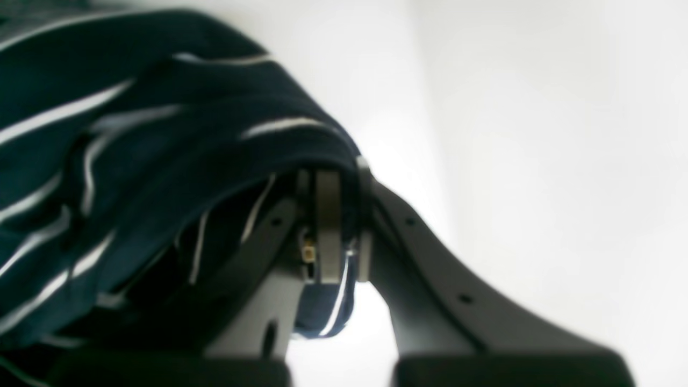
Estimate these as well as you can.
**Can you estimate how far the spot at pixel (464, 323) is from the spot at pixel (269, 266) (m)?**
0.043 m

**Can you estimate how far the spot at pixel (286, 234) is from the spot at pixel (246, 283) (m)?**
0.021 m

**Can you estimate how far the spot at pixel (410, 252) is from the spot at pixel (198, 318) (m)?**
0.047 m

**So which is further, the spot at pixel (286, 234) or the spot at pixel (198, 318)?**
the spot at pixel (286, 234)

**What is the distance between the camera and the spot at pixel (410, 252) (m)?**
0.072 m

